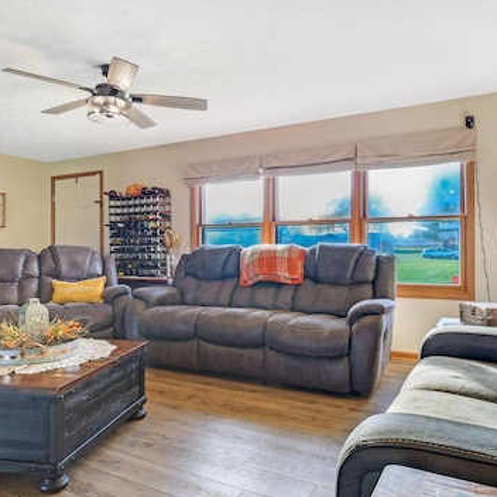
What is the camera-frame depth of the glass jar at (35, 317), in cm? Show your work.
Opposite edges: (34, 297), (33, 337)
Real size parallel to the image plane ≈ 22.7 cm
Apparent size = √((34 − 33)² + (337 − 297)²) = 40 px
Focal length ≈ 410 px
Depth = focal length × real size / apparent size = 410 × 22.7 / 40 = 232.7 cm
